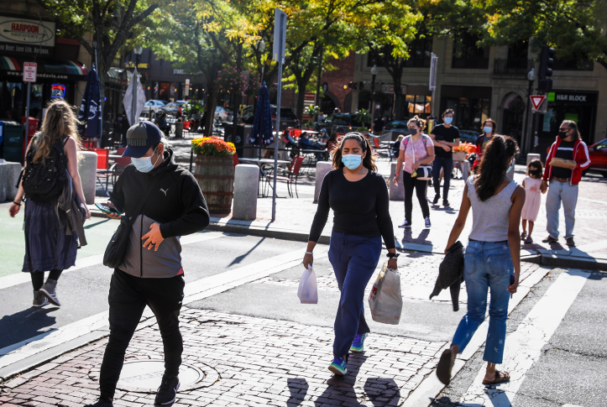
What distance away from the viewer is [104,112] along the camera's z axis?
29.6m

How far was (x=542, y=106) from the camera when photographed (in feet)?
68.3

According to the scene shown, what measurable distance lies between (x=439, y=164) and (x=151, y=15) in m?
19.1

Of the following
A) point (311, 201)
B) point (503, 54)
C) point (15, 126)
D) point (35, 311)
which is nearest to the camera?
point (35, 311)

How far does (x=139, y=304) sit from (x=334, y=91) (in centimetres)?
5954

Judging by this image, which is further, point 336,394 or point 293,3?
point 293,3

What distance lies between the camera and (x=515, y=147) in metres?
4.85

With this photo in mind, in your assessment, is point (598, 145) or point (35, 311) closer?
point (35, 311)

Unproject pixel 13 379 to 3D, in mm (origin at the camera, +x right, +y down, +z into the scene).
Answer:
(-1996, 1211, 4551)

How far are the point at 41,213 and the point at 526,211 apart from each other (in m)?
7.33

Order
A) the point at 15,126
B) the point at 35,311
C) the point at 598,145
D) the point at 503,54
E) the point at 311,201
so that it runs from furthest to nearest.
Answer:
the point at 503,54, the point at 598,145, the point at 15,126, the point at 311,201, the point at 35,311

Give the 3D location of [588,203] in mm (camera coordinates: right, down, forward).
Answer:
(7313, 0, 16969)

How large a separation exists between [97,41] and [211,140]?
34.8 ft

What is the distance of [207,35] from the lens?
1221 inches

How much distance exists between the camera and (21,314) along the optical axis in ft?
19.8

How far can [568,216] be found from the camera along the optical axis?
10.7 metres

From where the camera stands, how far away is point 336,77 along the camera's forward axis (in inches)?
2450

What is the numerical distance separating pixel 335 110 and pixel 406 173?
41561 millimetres

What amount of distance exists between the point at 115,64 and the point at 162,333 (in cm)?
4323

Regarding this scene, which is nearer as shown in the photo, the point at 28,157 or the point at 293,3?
the point at 28,157

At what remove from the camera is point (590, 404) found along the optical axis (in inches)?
181

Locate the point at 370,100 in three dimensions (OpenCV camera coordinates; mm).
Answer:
(4943, -7600, 48750)

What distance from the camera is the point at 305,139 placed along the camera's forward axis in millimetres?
25078
